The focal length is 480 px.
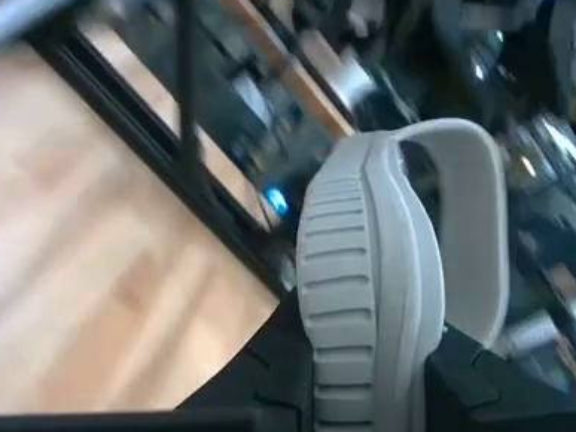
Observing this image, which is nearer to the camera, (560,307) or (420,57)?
(420,57)

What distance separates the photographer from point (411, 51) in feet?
0.891

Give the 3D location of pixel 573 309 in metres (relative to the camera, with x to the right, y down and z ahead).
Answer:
(2.369, 0.769, 3.869)

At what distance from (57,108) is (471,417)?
1.778ft

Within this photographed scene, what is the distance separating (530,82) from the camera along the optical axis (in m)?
0.281

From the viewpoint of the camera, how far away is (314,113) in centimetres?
150.5

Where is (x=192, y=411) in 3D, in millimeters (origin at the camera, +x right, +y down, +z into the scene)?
(-7, 15, 37)

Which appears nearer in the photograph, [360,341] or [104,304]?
[360,341]

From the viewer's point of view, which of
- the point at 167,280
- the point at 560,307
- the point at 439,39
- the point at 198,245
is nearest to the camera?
the point at 439,39

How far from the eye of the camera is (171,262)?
0.513 m

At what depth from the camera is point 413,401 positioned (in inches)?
2.93

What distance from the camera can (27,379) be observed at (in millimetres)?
327

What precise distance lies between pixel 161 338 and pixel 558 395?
16.42 inches

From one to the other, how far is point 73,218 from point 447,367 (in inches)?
17.00

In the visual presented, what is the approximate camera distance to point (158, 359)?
16.67 inches

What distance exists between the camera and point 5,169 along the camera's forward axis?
1.355ft

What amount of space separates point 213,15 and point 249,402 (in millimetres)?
1541

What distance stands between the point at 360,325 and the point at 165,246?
18.26 inches

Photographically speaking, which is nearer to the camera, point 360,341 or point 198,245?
point 360,341

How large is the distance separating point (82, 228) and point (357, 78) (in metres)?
1.373

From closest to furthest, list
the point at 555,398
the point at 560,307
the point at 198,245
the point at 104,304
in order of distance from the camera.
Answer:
1. the point at 555,398
2. the point at 104,304
3. the point at 198,245
4. the point at 560,307

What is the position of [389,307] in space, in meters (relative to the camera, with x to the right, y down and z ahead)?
(0.017, 0.015, 0.080)

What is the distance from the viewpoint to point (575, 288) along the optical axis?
154.51 inches
